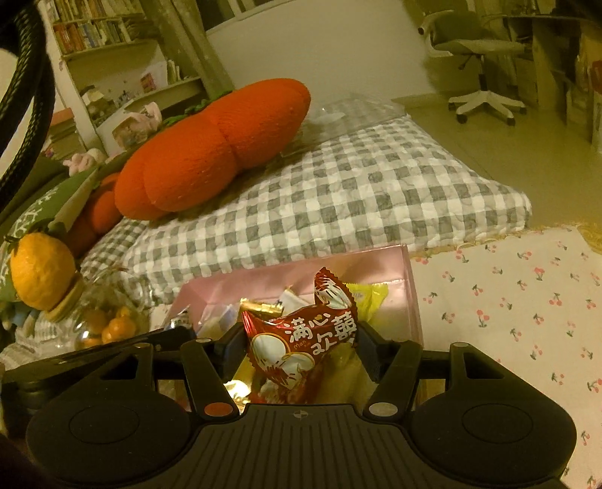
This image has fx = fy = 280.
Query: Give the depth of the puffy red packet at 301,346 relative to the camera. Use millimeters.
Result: About 119 millimeters from the camera.
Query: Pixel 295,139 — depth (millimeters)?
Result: Somewhere near 459 millimeters.
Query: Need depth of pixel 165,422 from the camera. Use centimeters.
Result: Looks like 4.8 centimeters.
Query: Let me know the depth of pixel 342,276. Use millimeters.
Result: It's about 269 millimeters away.
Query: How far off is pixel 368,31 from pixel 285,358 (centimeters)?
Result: Just about 207.6 centimeters.
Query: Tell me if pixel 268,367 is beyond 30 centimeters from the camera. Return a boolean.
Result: False
